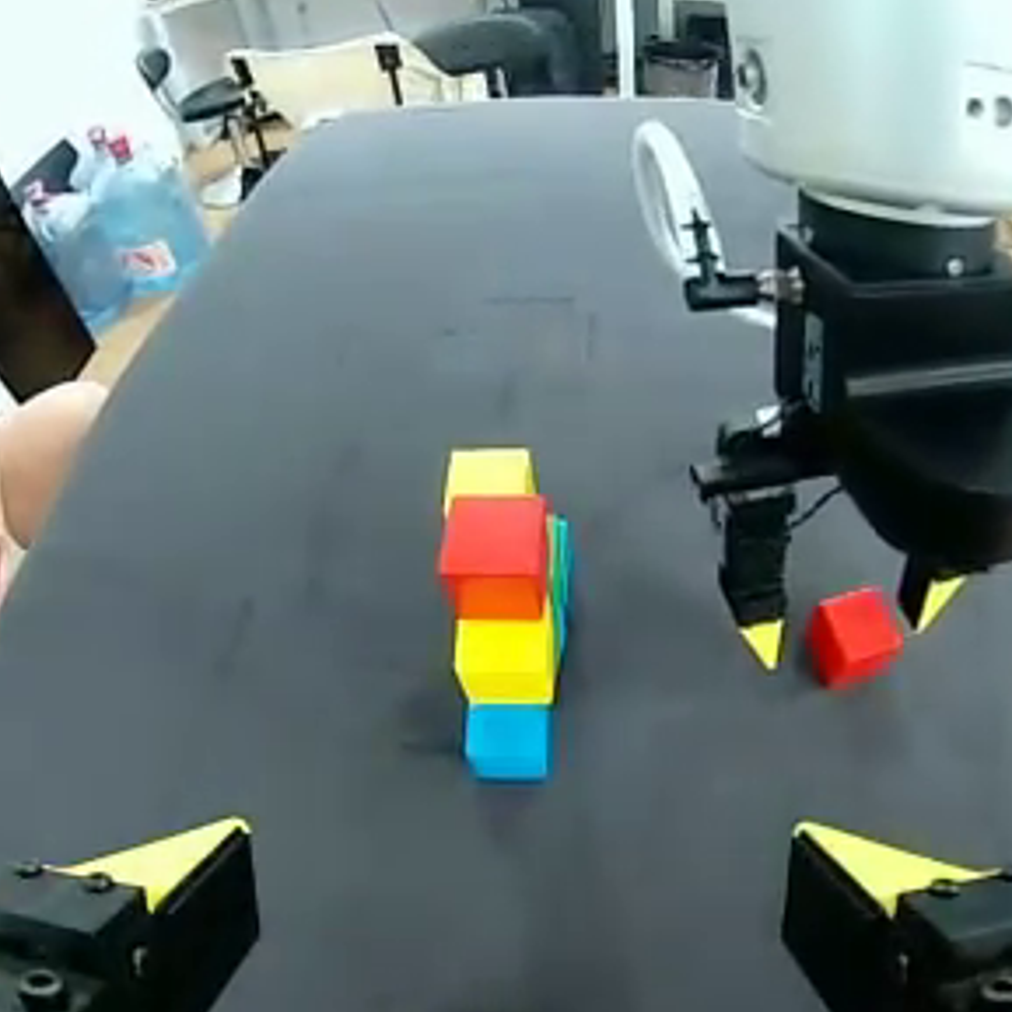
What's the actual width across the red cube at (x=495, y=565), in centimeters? 3 cm
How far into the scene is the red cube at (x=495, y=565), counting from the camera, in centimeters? 22 cm
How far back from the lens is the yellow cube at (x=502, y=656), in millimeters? 237 mm
